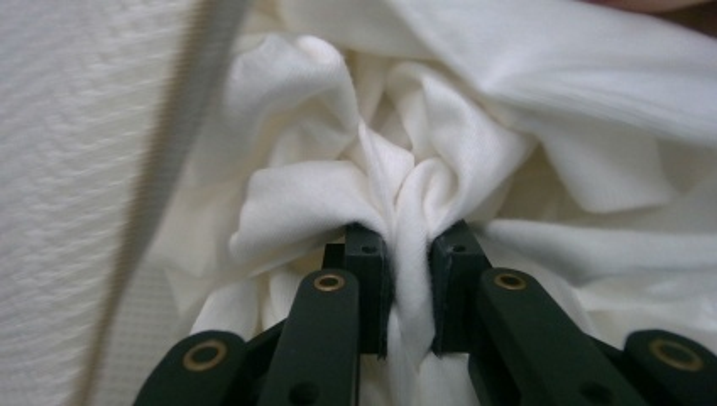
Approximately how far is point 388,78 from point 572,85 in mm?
43

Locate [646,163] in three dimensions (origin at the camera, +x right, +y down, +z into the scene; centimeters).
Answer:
(6.7, -0.9, 8.5)

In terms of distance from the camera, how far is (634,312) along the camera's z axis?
0.333ft

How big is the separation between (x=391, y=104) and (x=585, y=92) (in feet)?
0.15

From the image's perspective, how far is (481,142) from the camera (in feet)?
0.28

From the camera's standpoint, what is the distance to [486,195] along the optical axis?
89mm

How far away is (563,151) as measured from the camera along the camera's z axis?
88 millimetres

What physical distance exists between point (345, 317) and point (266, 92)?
0.05 meters

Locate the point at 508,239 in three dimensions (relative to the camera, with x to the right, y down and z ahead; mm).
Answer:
(38, 9, 92)

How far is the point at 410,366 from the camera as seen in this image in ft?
0.27

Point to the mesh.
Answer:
[68, 170]

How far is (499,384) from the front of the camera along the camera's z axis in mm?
66

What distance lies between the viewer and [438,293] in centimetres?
8.0

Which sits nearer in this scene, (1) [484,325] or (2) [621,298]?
(1) [484,325]

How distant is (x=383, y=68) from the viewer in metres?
0.10

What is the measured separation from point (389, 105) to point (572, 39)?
0.04m

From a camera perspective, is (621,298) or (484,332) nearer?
(484,332)
